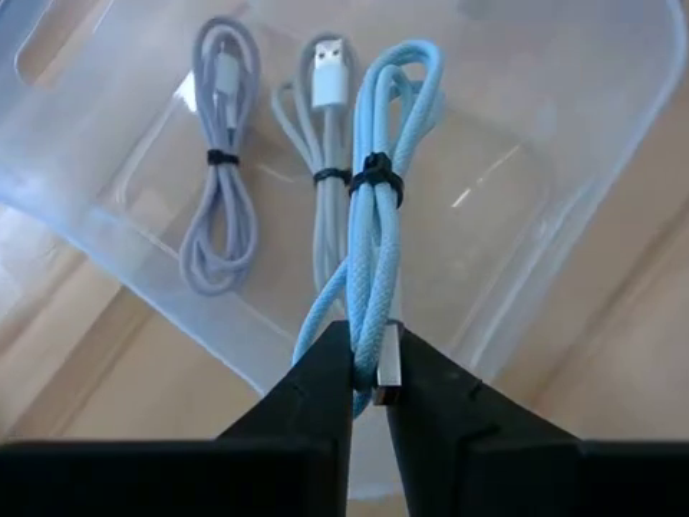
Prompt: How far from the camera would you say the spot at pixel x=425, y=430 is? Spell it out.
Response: Seven centimetres.

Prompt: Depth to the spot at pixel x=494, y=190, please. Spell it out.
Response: Twenty-one centimetres.

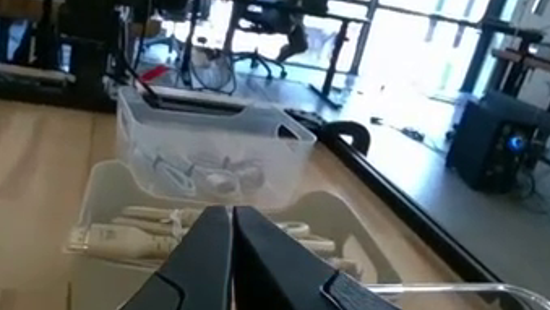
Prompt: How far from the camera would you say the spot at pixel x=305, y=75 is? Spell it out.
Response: Four hundred eighty-seven centimetres.

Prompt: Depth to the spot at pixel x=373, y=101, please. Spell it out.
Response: Four hundred ninety-two centimetres.

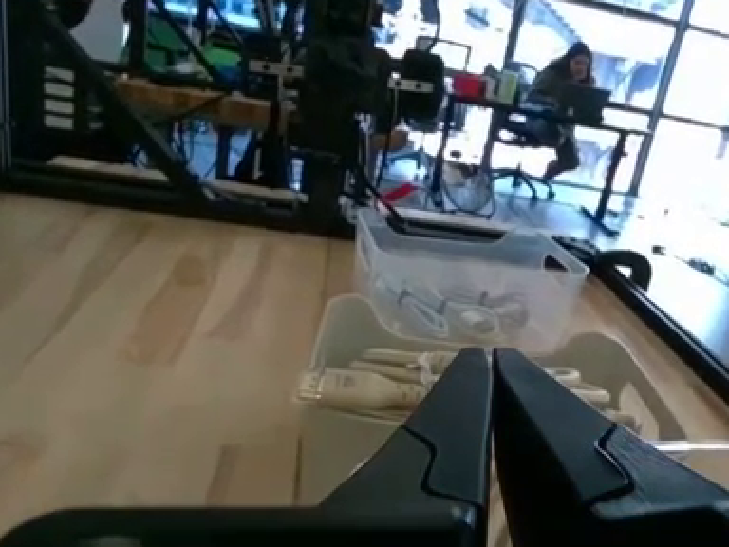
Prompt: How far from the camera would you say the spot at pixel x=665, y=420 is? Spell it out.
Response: Thirty-two centimetres.

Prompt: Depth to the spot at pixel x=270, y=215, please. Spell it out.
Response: Seventy-five centimetres.

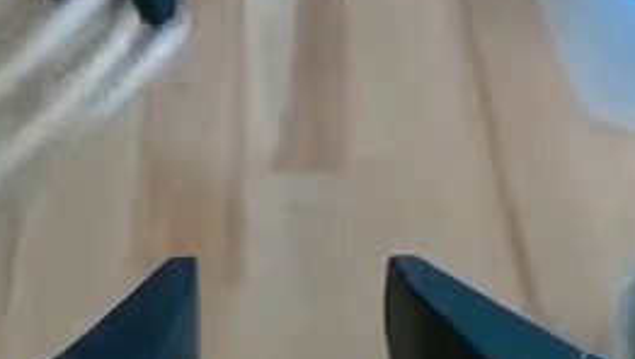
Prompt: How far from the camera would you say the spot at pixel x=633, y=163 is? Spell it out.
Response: Thirty-two centimetres.

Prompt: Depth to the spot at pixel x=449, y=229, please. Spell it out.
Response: Thirty centimetres.

